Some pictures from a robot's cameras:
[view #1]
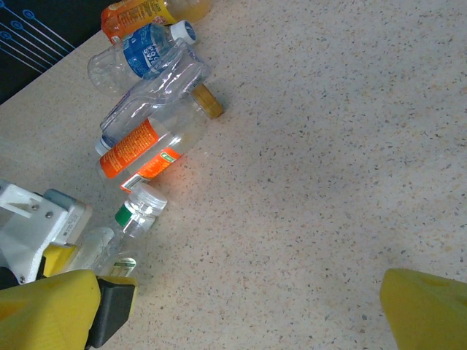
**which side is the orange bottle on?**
left

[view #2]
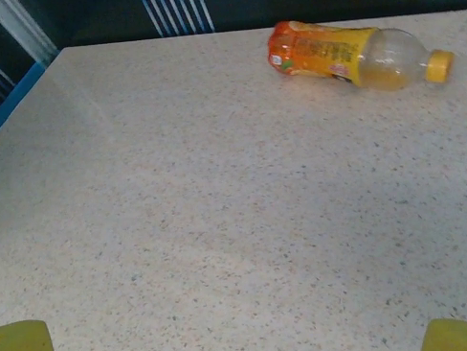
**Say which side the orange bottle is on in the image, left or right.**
right

